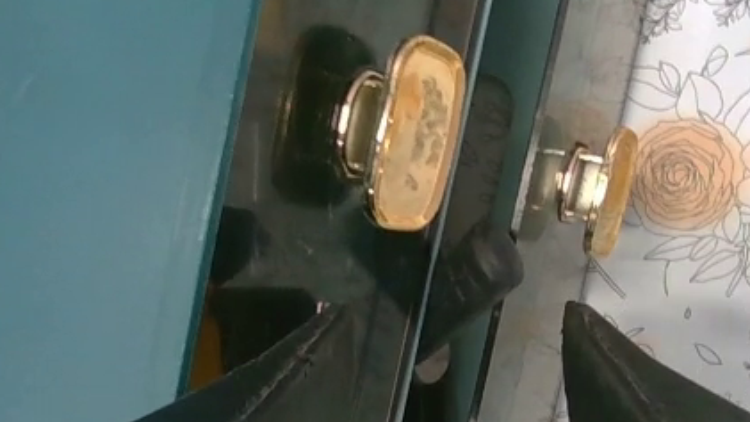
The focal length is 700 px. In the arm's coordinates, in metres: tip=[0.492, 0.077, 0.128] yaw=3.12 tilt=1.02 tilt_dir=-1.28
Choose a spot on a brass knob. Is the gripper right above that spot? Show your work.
Brass knob: pixel (412, 157)
Where the gripper would land: (602, 304)
Gap right in the image ≈ -0.005 m
Gap up in the image ≈ 0.034 m
Image right, in the arm's axes = (cos(yaw), sin(yaw)) = (cos(3.12), sin(3.12)) = (-1.000, 0.022)
Image up, in the arm's axes = (-sin(yaw), cos(yaw)) = (-0.022, -1.000)
Move = gap right × image right + gap up × image up = -0.005 × (-1.000, 0.022) + 0.034 × (-0.022, -1.000) = (0.004, -0.034) m
Target = tip + move = (0.492, 0.077) + (0.004, -0.034) = (0.496, 0.043) m
Distance to move = √(0.004² + (-0.034)²) = 0.034 m
Lined up (within 0.02 m)? 0.034 ≥ 0.02, so no
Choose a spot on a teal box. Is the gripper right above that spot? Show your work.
Teal box: pixel (70, 63)
Where the gripper would land: (602, 304)
Gap right in the image ≈ -0.062 m
Gap up in the image ≈ 0.052 m
Image right, in the arm's axes = (cos(yaw), sin(yaw)) = (cos(3.12), sin(3.12)) = (-1.000, 0.022)
Image up, in the arm's axes = (-sin(yaw), cos(yaw)) = (-0.022, -1.000)
Move = gap right × image right + gap up × image up = -0.062 × (-1.000, 0.022) + 0.052 × (-0.022, -1.000) = (0.061, -0.053) m
Target = tip + move = (0.492, 0.077) + (0.061, -0.053) = (0.553, 0.024) m
Distance to move = √(0.061² + (-0.053)²) = 0.081 m
Lined up (within 0.02 m)? 0.081 ≥ 0.02, so no
